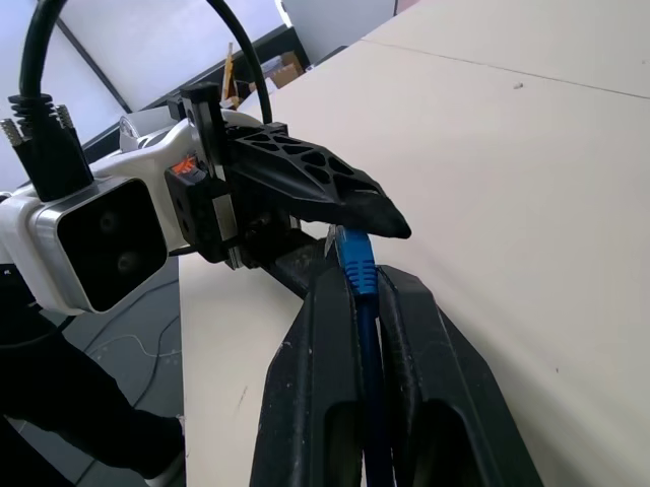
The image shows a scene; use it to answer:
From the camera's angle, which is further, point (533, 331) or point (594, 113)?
point (594, 113)

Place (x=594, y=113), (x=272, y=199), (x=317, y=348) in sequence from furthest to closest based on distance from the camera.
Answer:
(x=594, y=113)
(x=272, y=199)
(x=317, y=348)

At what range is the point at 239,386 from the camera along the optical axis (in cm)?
23.6

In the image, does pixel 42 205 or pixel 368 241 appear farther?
pixel 42 205

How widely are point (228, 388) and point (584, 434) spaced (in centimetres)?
18.0

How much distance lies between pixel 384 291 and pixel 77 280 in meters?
0.107

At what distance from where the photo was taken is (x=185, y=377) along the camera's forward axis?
26.6 cm

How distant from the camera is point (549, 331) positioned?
0.180m

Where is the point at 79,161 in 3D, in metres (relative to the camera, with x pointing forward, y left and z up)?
(0.138, 0.083, 0.028)

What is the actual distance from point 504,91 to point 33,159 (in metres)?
0.339

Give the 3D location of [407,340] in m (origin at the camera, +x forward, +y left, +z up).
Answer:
(0.066, -0.015, -0.016)

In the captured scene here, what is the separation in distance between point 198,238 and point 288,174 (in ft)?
0.189

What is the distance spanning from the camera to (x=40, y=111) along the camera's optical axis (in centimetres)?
12.7

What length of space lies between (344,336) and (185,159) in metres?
0.120

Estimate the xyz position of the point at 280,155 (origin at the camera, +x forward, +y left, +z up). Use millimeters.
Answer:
(125, 12, 27)

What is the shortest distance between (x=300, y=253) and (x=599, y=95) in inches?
10.23

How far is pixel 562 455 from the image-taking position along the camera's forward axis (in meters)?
0.143

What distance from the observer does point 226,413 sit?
0.226m

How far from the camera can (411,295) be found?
0.076 m

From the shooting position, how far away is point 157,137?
0.605 ft

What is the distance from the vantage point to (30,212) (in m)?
0.129

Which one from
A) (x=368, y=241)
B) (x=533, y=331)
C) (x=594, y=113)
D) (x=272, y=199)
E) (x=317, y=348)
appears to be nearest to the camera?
(x=317, y=348)

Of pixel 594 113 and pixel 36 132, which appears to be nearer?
pixel 36 132
